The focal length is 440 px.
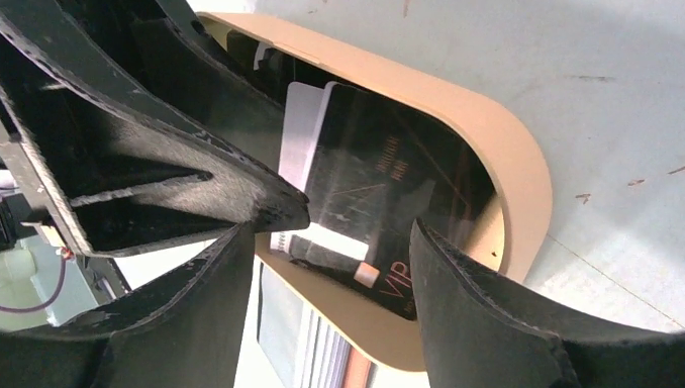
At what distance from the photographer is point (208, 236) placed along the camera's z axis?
15.7 cm

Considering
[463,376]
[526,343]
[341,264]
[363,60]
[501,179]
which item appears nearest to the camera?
[526,343]

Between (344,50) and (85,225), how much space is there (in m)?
0.113

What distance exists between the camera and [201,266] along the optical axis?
0.335ft

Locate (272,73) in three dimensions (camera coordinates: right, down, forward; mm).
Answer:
(-32, -55, 197)

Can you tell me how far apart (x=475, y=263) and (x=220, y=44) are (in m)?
0.151

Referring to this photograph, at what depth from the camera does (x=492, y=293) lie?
0.290 feet

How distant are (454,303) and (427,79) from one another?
0.083 meters

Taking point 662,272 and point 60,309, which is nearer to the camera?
point 662,272

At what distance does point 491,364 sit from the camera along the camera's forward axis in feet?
0.247

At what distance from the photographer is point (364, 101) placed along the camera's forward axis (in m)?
0.160

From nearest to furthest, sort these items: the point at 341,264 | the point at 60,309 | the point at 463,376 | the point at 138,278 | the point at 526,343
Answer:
the point at 526,343, the point at 463,376, the point at 341,264, the point at 138,278, the point at 60,309

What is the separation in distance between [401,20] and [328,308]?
0.119 meters

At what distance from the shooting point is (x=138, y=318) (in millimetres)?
72

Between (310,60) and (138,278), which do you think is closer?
(310,60)

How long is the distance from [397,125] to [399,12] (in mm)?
50

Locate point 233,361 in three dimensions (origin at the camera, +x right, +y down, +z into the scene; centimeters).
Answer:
(-3.0, 4.6, 12.0)

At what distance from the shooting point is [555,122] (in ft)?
0.467

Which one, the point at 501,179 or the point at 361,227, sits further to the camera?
the point at 361,227

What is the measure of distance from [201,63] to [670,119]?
15.7cm

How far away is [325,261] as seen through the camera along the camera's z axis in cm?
19.0

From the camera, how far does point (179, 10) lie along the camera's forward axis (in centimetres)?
17.0

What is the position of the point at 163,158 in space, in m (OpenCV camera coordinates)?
(-0.059, -0.012, 0.142)
